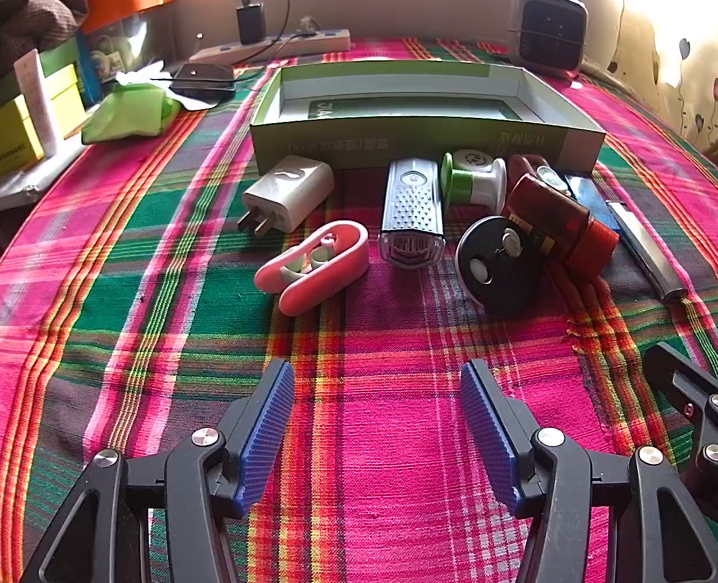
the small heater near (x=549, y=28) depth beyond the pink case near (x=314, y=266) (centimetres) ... 20.3
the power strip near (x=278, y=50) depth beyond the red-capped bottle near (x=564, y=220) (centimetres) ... 26.2
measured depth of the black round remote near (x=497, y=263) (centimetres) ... 13.8
